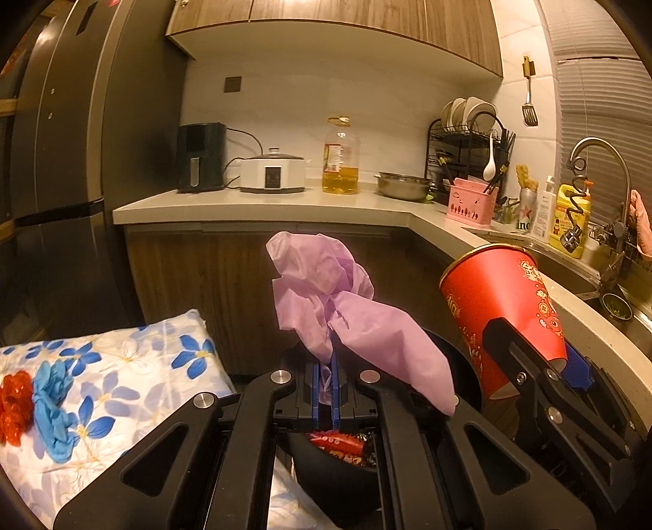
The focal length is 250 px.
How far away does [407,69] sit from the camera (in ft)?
3.242

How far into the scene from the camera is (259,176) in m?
0.861

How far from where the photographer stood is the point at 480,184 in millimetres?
612

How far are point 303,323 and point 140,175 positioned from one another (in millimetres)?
1029

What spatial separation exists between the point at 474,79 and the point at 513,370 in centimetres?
147.5

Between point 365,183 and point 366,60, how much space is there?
27.06 inches

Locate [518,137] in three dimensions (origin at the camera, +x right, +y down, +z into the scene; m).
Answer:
(0.846, -0.565, 0.743)

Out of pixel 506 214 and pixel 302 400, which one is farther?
pixel 506 214

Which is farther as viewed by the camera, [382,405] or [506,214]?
[506,214]

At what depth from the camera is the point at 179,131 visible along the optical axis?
81.9 cm

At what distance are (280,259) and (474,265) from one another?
0.367 feet

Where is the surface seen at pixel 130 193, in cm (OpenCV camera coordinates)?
(-71.0, -27.0, 69.1)

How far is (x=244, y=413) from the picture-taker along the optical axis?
61mm

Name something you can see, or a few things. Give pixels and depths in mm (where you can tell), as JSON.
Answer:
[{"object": "red paper cup", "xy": [501, 314], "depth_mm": 104}, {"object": "crumpled purple glove", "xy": [338, 314]}, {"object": "black trash bin", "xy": [326, 469], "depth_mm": 166}, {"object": "crumpled blue glove", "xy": [51, 408]}, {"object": "sink", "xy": [571, 277]}, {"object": "blue-flowered cloth", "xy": [135, 367], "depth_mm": 285}]

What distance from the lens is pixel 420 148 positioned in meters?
1.178

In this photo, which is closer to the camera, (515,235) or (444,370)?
(444,370)

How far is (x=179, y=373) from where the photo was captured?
0.984 ft

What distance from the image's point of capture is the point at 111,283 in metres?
0.617
